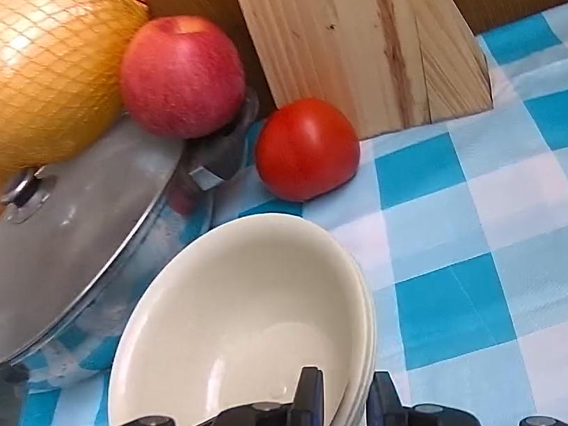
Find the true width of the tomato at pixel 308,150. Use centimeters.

6.8 cm

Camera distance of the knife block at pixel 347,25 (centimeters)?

30.4 cm

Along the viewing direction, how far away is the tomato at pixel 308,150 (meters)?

0.320 m

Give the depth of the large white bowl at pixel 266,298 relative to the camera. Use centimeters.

19.6 cm

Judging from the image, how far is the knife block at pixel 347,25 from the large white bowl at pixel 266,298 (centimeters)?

19.9 cm

